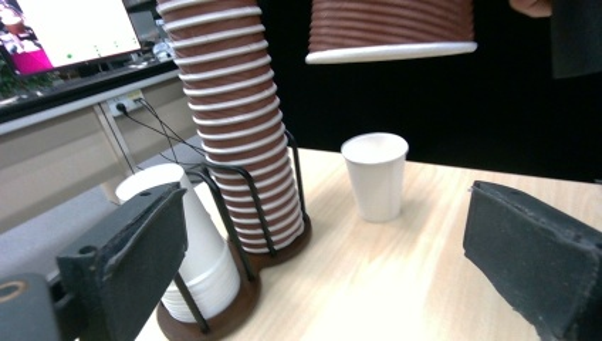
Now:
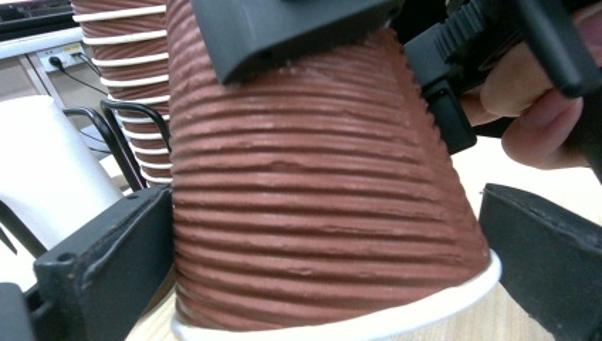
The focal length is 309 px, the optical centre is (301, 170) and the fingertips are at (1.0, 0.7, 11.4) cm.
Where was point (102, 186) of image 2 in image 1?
[206, 239]
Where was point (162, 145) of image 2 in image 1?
[246, 194]
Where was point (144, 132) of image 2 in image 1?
[233, 185]
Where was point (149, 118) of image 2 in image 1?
[240, 175]
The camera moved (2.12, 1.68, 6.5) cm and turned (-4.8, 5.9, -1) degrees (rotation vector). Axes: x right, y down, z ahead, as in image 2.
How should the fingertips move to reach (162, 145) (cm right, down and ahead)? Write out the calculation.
Same point in image 1: (246, 194)
Lens distortion: small
Without the rotation = (246, 194) rotated by (4.8, -5.9, 1) degrees = (212, 167)
Parallax in x = 212 - 162 = 50 px
Pixels from centre = 212 - 301 = -89 px
Depth = (focal length * move right - pixels from centre * move ahead) / parallax = (309 * 2.12 - (-89) * 6.5) / 50 = (655.08 - (-578.5)) / 50 = 1233.58 / 50 = 24.7 cm
Right of the camera = (x - centre x) * depth / focal length = (162 - 301) * 24.7 / 309 = -11.1 cm
Down from the camera = (y - centre y) * depth / focal length = (145 - 170) * 24.7 / 309 = -2.0 cm
From the fingertips = (right, down, depth) - fingertips = (-11.1, -2.0, 24.7) - (1.0, 0.7, 11.4) = (-12.1, -2.7, 13.3) cm
Would the fingertips close on that exact spot? no
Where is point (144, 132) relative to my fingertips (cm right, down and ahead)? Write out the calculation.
Same point in image 1: (233, 185)
Lens distortion: small
Without the rotation = (233, 185) rotated by (4.8, -5.9, 1) degrees = (199, 158)
Parallax in x = 199 - 144 = 55 px
Pixels from centre = 199 - 301 = -102 px
Depth = (focal length * move right - pixels from centre * move ahead) / parallax = (309 * 2.12 - (-102) * 6.5) / 55 = (655.08 - (-663)) / 55 = 1318.08 / 55 = 24.0 cm
Right of the camera = (x - centre x) * depth / focal length = (144 - 301) * 24.0 / 309 = -12.2 cm
Down from the camera = (y - centre y) * depth / focal length = (132 - 170) * 24.0 / 309 = -3.0 cm
From the fingertips = (right, down, depth) - fingertips = (-12.2, -3.0, 24.0) - (1.0, 0.7, 11.4) = (-13.2, -3.7, 12.6) cm
Would the fingertips close on that exact spot? no
